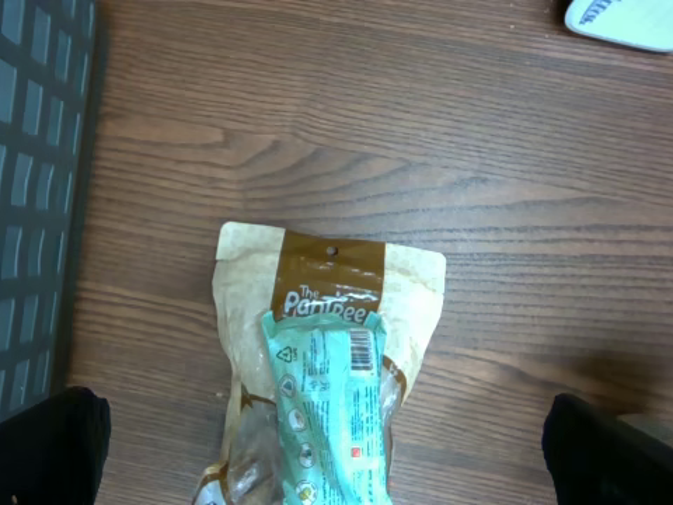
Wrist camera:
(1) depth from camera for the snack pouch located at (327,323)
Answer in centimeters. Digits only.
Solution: 27.6
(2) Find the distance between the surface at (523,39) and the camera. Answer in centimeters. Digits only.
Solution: 32.1
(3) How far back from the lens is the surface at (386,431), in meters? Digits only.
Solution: 0.305
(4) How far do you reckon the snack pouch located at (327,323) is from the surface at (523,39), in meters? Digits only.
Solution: 0.239
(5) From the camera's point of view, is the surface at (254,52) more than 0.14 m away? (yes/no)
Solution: Yes
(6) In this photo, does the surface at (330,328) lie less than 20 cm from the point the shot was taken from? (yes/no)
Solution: No
